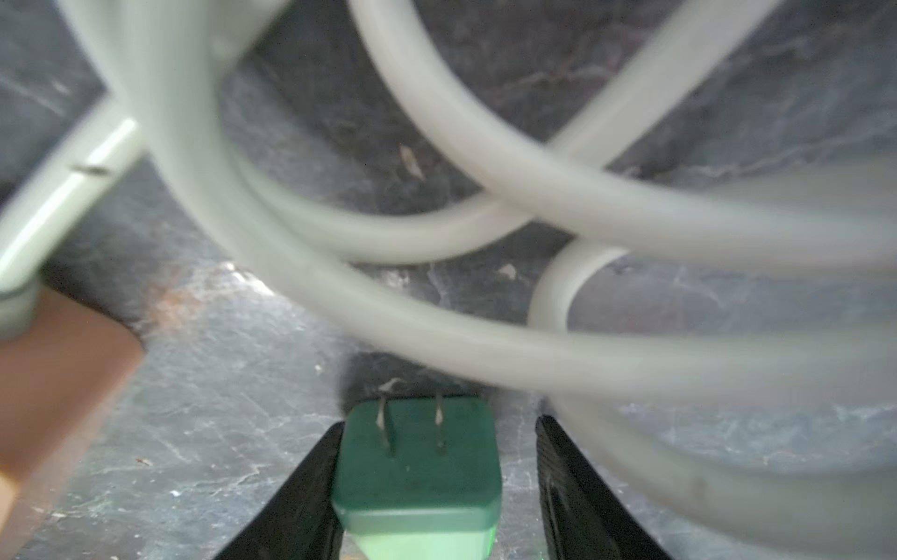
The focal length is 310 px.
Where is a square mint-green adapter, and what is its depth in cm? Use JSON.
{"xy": [416, 496], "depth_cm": 7.0}
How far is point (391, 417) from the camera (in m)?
0.083
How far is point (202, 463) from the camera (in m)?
0.118
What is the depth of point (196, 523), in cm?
14.8
